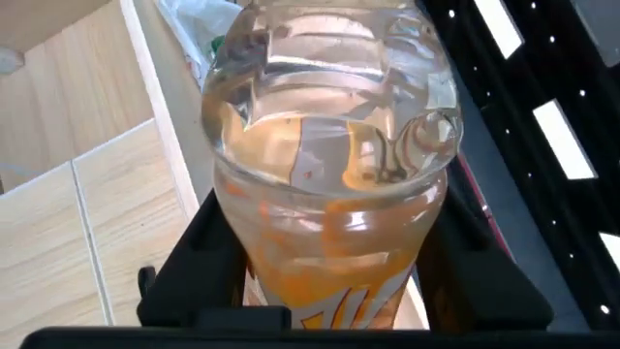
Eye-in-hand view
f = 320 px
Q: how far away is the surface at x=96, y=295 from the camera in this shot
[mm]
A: approx. 385 millimetres
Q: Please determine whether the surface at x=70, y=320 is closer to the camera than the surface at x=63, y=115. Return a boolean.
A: true
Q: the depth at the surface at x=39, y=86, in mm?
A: approx. 1116 millimetres
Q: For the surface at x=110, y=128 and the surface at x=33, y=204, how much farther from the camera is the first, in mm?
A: approx. 575 millimetres
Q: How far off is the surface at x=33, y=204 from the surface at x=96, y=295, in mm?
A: approx. 169 millimetres
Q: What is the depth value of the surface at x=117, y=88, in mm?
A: approx. 1034 millimetres
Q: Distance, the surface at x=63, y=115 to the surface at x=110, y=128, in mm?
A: approx. 211 millimetres
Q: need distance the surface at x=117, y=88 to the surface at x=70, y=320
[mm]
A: approx. 852 millimetres
